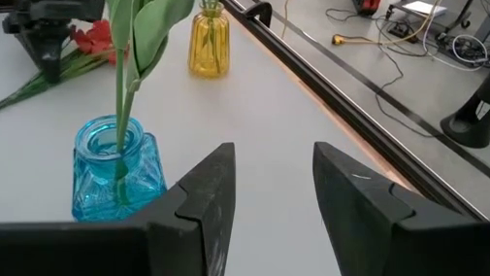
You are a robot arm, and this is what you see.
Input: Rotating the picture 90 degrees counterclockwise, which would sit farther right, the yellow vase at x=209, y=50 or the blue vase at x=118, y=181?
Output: The blue vase.
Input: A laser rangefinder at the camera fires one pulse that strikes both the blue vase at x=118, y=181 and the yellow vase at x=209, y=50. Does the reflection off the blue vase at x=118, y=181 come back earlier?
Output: Yes.
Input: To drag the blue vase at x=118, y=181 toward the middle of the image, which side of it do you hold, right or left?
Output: Right.
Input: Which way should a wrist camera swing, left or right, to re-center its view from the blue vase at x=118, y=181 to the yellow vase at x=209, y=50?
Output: Right.
